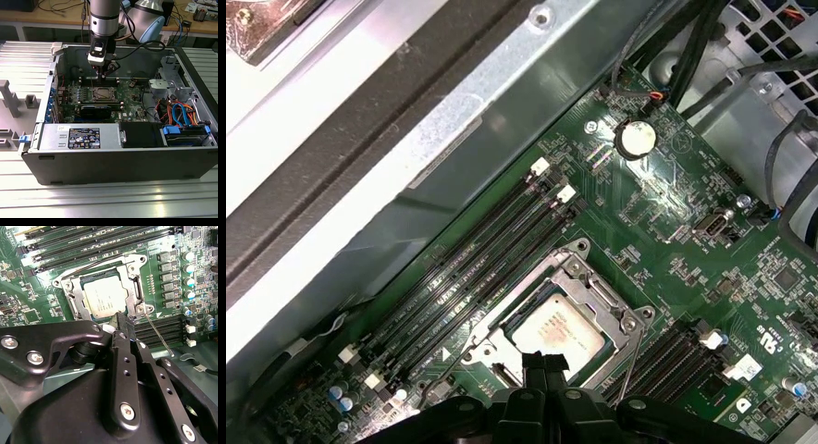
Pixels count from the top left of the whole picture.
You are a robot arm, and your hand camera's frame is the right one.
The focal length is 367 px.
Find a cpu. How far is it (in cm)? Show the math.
Position in the image: (559, 327)
Opposite edges: (532, 312), (585, 365)
Span in the image = √((585 − 532)² + (365 − 312)²) = 75 px
Real span ≈ 4.3 cm
Depth = focal length × real span ÷ span in the image = 367 × 4.3 ÷ 75 = 21.0 cm
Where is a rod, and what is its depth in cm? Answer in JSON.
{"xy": [630, 366], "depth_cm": 21.5}
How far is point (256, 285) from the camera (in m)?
0.067
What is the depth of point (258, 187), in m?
0.065
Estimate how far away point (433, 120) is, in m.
0.066
